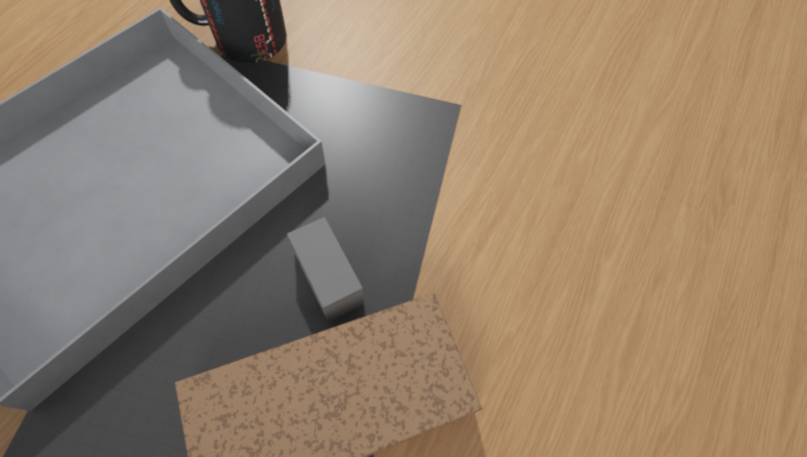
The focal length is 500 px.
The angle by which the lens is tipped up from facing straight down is 26°.
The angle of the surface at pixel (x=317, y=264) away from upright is 90°.
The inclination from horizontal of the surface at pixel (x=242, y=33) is 90°.
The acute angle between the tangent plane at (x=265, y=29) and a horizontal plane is 90°.
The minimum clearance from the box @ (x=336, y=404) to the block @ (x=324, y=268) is 13 mm.
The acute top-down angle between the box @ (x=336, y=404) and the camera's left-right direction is 20°.
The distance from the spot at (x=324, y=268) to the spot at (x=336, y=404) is 94 mm.
